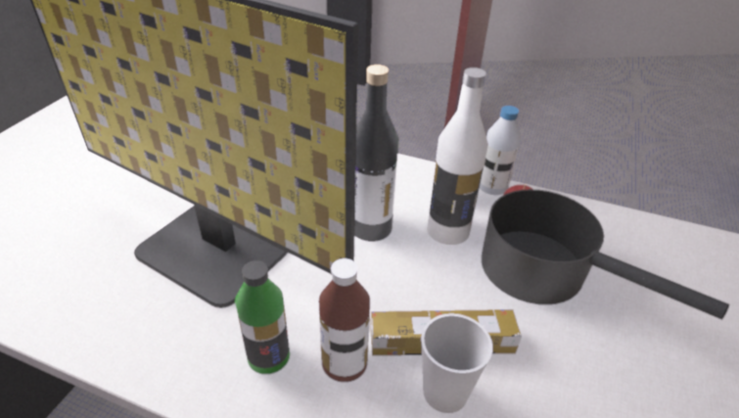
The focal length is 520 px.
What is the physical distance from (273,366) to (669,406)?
0.517 meters

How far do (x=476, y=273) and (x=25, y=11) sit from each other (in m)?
1.102

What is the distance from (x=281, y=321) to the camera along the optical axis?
2.157ft

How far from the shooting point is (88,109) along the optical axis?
83.3cm

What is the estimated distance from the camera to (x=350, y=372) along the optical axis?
68.7 centimetres

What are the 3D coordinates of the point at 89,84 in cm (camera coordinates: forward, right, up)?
(78.9, -42.9, 19.1)

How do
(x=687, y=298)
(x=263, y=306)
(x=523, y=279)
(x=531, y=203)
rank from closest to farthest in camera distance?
(x=263, y=306) → (x=687, y=298) → (x=523, y=279) → (x=531, y=203)

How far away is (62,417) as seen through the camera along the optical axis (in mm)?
1488

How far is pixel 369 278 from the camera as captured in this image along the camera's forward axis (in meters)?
0.844

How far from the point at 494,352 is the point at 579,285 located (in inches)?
7.22

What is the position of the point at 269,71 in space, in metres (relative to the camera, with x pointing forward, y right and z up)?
(0.564, -0.108, 0.148)

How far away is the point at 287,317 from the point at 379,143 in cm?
29.5

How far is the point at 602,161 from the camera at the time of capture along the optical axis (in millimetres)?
2570

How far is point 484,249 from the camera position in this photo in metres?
0.858

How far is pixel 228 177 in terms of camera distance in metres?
0.720

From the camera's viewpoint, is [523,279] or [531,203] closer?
[523,279]

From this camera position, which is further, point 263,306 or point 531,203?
point 531,203

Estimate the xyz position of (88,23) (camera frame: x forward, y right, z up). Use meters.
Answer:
(0.700, -0.382, 0.253)

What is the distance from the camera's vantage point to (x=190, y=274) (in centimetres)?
82.4

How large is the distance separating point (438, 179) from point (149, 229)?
0.513 meters

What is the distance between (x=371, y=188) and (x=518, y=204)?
25.6cm

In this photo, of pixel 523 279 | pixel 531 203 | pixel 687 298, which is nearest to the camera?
pixel 687 298
